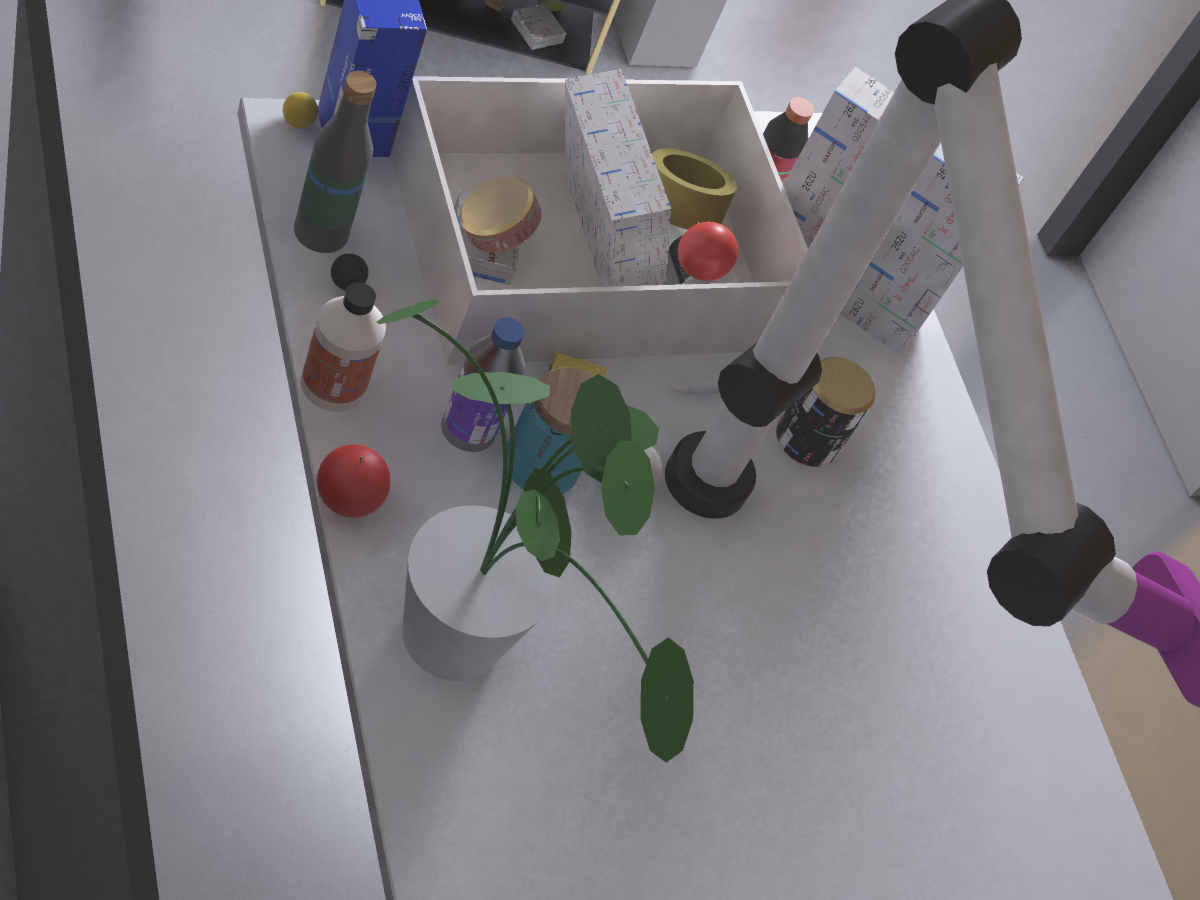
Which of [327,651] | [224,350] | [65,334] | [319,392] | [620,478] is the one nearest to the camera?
[620,478]

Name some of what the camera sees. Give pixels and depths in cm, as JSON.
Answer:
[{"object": "can", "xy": [826, 413], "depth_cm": 201.2}, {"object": "box", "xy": [380, 53], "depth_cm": 202.1}]

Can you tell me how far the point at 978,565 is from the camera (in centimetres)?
208.1

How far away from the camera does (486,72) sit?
358.7cm

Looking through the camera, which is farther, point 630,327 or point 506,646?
point 630,327

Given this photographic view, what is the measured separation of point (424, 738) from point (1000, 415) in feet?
2.04

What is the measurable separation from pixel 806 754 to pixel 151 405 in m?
1.45

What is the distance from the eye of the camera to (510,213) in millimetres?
2040

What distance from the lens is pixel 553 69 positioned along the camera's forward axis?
364.5 centimetres

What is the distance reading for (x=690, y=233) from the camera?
2066 millimetres

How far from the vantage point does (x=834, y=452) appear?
2072 mm

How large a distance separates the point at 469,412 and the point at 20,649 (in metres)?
0.72

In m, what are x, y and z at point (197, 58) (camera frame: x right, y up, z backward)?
(-0.714, 0.694, -3.396)

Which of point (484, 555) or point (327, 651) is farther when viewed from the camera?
point (327, 651)

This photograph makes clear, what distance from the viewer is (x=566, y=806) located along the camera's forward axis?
177.5 centimetres

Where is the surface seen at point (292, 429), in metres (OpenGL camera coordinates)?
(-0.484, 0.032, -3.013)

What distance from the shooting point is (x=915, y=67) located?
152.6 cm

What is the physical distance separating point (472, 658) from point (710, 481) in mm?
363
